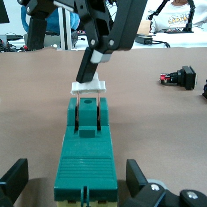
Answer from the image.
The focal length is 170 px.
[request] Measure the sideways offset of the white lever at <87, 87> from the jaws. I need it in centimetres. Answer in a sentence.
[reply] Compared with the fingertips, the white lever at <87, 87> sits off to the side by 1.0 cm to the right.
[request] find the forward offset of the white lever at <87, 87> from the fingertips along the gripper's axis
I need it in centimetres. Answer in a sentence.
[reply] For the fingertips to be even with the white lever at <87, 87>, the arm must advance 3.7 cm.
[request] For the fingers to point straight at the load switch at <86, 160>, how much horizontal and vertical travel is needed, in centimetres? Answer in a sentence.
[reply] The gripper is lined up with the load switch at <86, 160> once it moves 1.0 cm to the right and 2.3 cm up.
